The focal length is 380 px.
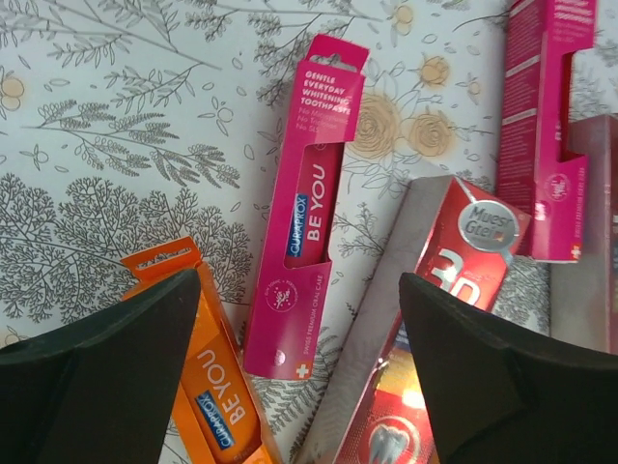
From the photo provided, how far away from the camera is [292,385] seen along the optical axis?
22.8cm

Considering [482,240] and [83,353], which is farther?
[482,240]

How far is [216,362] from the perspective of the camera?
0.644 feet

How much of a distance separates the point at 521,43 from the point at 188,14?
0.196 m

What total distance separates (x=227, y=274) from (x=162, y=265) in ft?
0.123

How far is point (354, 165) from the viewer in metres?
0.228

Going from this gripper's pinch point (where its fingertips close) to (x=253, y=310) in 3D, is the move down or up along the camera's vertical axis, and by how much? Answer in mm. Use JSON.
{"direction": "down", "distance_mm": 19}

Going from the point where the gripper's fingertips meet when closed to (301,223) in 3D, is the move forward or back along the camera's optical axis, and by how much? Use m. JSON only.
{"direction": "forward", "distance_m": 0.045}

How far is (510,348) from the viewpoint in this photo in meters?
0.076

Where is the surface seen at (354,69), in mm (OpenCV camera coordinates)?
(29, -89, 201)

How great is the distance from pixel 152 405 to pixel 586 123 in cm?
27.0

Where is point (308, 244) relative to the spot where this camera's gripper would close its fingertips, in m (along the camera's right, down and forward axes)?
(0.005, -0.014, 0.048)

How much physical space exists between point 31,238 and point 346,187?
17.3 centimetres

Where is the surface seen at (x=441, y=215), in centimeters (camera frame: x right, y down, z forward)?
(7.3, -1.1, 19.6)

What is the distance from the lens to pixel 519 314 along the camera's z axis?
25.7cm

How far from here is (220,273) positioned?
0.707 ft

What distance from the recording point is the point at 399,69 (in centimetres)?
23.0

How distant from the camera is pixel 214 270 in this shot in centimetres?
21.5

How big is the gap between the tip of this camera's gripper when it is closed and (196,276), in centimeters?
4.1

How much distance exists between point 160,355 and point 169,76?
0.508 feet

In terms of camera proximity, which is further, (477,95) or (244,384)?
(477,95)

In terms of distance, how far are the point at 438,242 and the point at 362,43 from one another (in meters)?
0.126

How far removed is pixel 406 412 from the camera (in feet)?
0.650

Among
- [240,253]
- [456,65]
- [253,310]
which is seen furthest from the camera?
[456,65]

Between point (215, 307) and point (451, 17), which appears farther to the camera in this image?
point (451, 17)

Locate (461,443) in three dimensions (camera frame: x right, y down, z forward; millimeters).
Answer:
(40, 52, 94)

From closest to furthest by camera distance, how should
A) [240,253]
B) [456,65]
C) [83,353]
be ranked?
[83,353] < [240,253] < [456,65]
